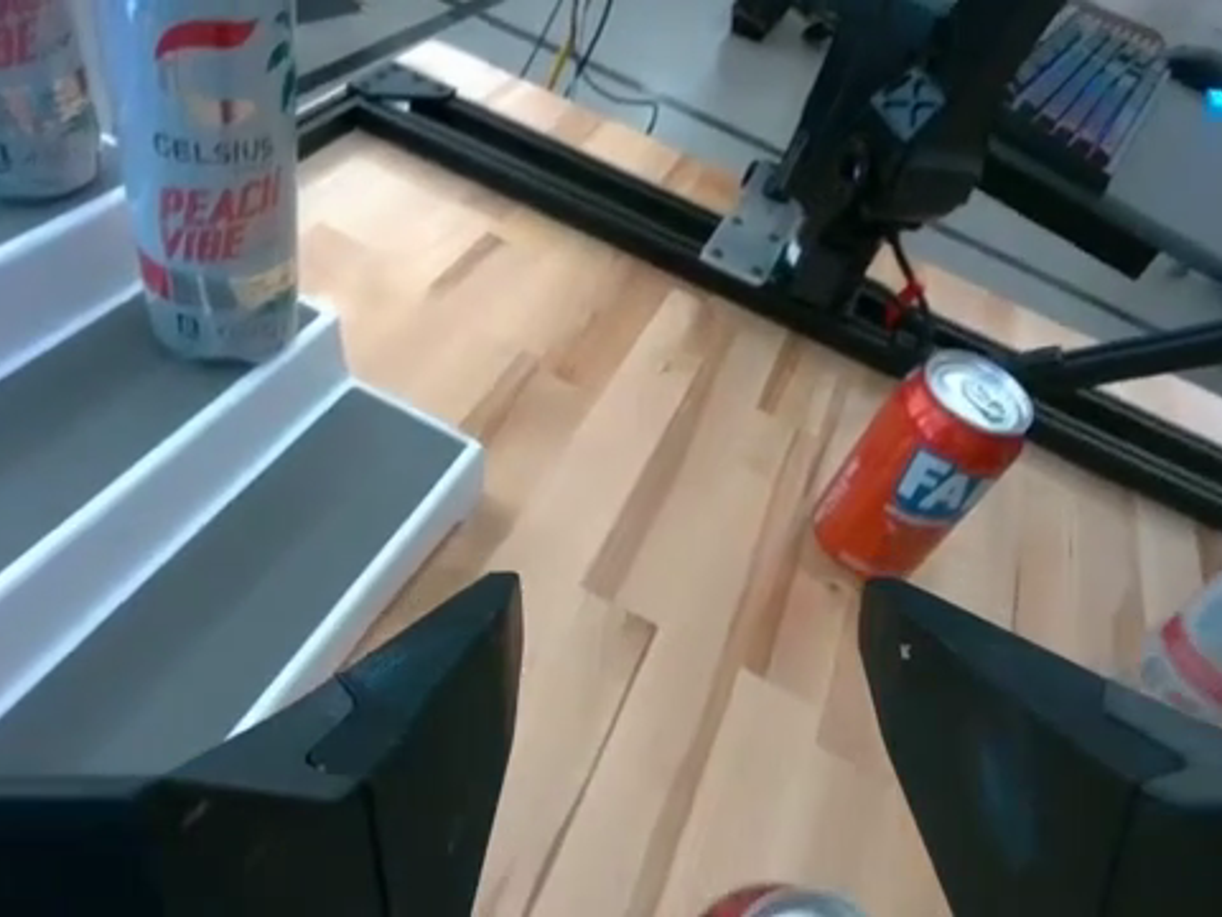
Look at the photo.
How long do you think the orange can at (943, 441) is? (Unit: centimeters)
12.7

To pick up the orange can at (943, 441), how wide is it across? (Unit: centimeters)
6.3

